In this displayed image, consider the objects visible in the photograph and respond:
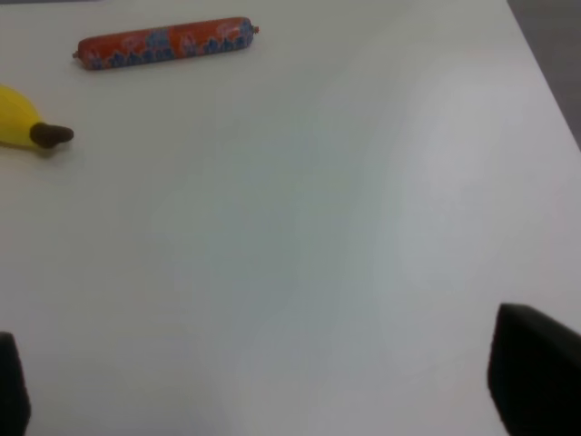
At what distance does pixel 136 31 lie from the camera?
23.97 inches

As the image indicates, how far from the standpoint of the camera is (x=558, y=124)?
21.54 inches

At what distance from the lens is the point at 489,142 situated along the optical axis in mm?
527

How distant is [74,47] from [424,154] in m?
0.41

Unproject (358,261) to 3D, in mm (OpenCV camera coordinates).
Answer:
(49, 25, 438)

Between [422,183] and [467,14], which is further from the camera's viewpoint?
[467,14]

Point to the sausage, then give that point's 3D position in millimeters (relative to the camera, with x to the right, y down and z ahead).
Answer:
[165, 43], at (-140, -201, 605)

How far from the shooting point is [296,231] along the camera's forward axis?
45.5 centimetres

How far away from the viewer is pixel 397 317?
40.8 cm

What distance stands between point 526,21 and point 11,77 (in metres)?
0.89

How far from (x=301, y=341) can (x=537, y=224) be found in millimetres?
222

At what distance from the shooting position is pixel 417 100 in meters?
0.57

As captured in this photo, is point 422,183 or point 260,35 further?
point 260,35

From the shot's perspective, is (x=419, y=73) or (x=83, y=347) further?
(x=419, y=73)

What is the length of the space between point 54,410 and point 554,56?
98.6cm

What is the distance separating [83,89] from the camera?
1.905 ft

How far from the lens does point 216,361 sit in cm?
38.7

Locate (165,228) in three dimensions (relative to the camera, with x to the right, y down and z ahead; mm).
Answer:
(-106, -1, 457)
